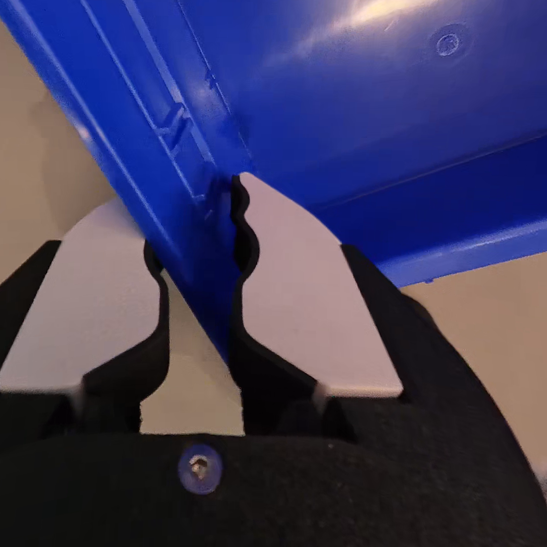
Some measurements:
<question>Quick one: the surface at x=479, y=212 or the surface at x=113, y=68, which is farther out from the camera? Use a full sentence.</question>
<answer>Between the surface at x=479, y=212 and the surface at x=113, y=68, the one that lies farther from the camera is the surface at x=479, y=212.</answer>
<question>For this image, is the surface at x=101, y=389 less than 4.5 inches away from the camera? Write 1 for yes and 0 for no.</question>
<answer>1</answer>
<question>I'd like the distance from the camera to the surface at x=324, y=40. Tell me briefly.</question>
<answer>The surface at x=324, y=40 sits 5.8 inches from the camera.</answer>
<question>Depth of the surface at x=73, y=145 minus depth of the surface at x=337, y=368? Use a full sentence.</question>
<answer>The surface at x=73, y=145 is farther from the camera than the surface at x=337, y=368 by 3.9 inches.</answer>
